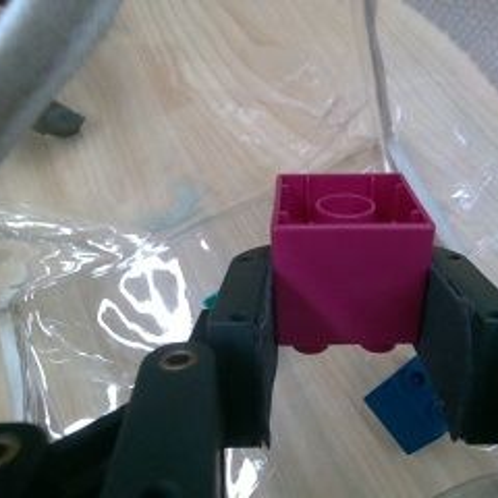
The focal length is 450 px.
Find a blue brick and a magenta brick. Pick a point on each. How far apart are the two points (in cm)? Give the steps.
Blue brick: pixel (407, 399), depth ≈ 19.4 cm
Magenta brick: pixel (349, 223), depth ≈ 9.3 cm
Difference across the image ≈ 7.8 cm
Depth difference = 19.4 − 9.3 = 10.1 cm
Total distance = √(difference across the image² + depth difference²) = √(7.8² + 10.1²) = 12.8 cm
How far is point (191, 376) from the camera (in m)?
0.065
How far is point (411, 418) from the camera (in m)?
0.194
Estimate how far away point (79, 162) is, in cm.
28.2
